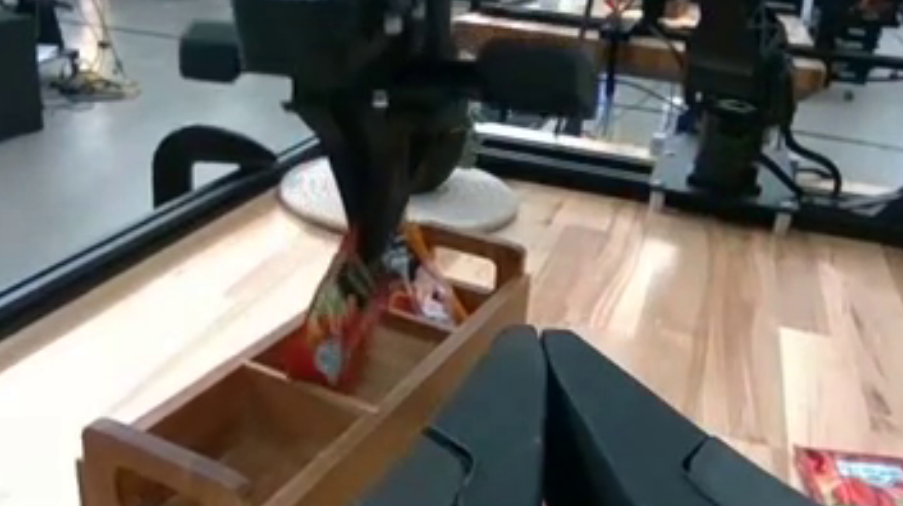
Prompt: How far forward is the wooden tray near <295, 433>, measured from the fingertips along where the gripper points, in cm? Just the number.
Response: 21

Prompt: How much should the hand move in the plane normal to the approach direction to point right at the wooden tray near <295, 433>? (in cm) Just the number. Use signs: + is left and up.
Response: 9, -15

